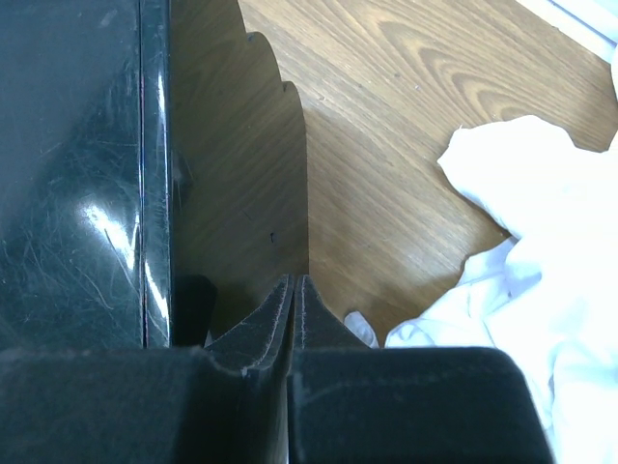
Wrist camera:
Report the point-to-point distance between point column 209, row 221 and point column 467, row 333. Answer in mm. Format: JSON -> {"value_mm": 162}
Roughly how far is point column 579, row 139 from point column 296, row 84 in the actual scene (mm)? Format: JSON -> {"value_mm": 198}
Estimate how far from the lens point column 132, row 196 is. Answer in mm. Format: JSON -> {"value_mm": 101}
Pick the nearer of point column 209, row 221 and point column 296, row 84. Format: JSON -> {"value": "point column 209, row 221"}
Tell me how far into the scene point column 467, row 333 sits, measured from the camera. Answer in mm. Format: JSON -> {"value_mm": 213}
